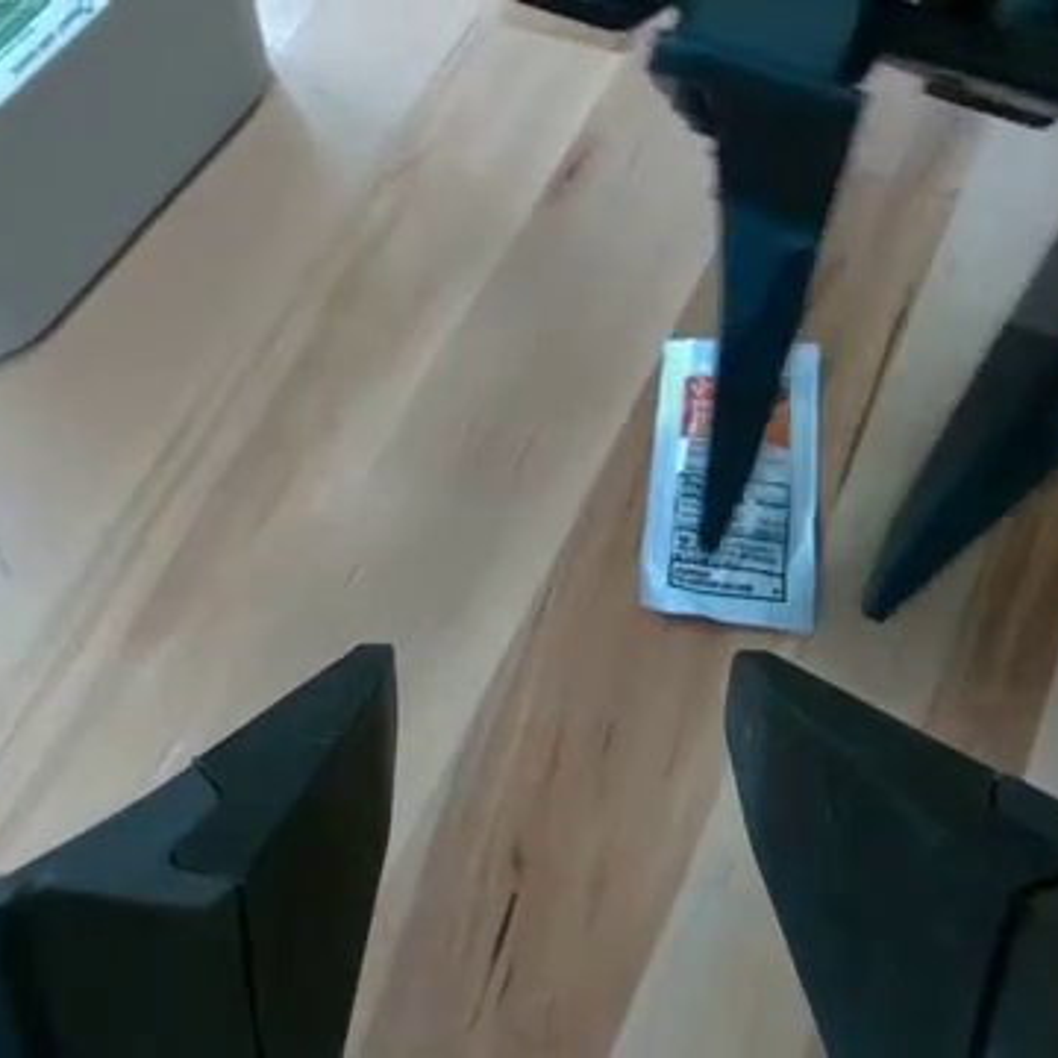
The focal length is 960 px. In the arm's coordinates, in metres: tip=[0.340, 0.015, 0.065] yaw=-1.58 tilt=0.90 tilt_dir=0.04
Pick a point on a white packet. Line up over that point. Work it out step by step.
White packet: pixel (742, 586)
Where the gripper would land: (578, 837)
Gap right in the image ≈ 0.033 m
Gap up in the image ≈ 0.044 m
Image right, in the arm's axes = (cos(yaw), sin(yaw)) = (cos(-1.58), sin(-1.58)) = (-0.009, -1.000)
Image up, in the arm's axes = (-sin(yaw), cos(yaw)) = (1.000, -0.009)
Move = gap right × image right + gap up × image up = 0.033 × (-0.009, -1.000) + 0.044 × (1.000, -0.009) = (0.044, -0.033) m
Target = tip + move = (0.340, 0.015) + (0.044, -0.033) = (0.384, -0.018) m
Length of the move = √(0.044² + (-0.033)²) = 0.055 m
Lined up to begin with (within 0.02 m)? 0.055 ≥ 0.02, so no
